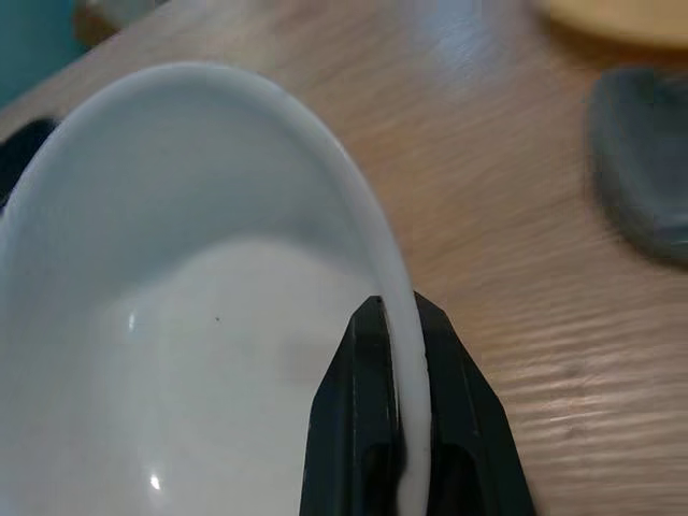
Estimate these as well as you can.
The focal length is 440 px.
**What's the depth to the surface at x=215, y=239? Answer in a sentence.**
The surface at x=215, y=239 lies at roughly 0.132 meters from the camera.

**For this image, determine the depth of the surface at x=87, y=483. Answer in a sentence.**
The distance between the lens and the surface at x=87, y=483 is 0.129 meters.

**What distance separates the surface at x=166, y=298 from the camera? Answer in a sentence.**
Looking through the camera, the surface at x=166, y=298 is about 0.142 meters away.

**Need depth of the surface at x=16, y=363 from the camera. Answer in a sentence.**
Seen from the camera, the surface at x=16, y=363 lies at a depth of 0.131 meters.

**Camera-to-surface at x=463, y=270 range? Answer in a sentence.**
The surface at x=463, y=270 appears at a camera distance of 0.163 meters.

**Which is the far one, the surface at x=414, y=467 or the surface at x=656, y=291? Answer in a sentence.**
Between the surface at x=414, y=467 and the surface at x=656, y=291, the greater distance from the camera belongs to the surface at x=656, y=291.

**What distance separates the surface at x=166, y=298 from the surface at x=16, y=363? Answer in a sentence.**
Taking depth into account, the surface at x=166, y=298 and the surface at x=16, y=363 are 0.046 meters apart.

